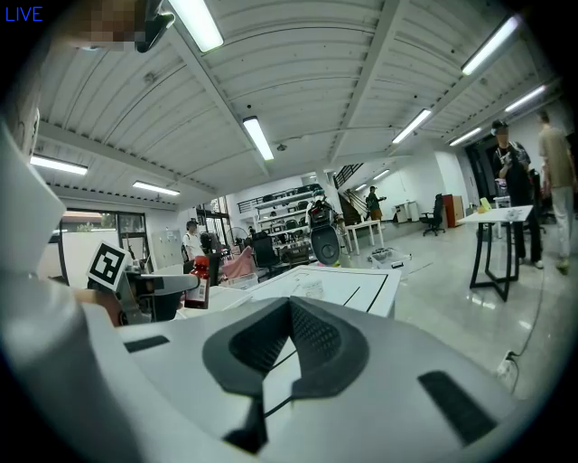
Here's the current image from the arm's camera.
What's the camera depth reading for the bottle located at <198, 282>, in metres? 0.20m
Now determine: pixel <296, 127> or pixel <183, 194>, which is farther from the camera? pixel <183, 194>
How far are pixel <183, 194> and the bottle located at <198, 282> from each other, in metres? 4.67m
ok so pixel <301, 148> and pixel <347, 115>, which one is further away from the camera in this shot pixel <301, 148>
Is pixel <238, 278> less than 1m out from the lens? no
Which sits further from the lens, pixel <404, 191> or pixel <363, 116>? pixel <404, 191>
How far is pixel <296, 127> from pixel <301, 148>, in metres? 0.79m
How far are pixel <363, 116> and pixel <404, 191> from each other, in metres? 3.12m
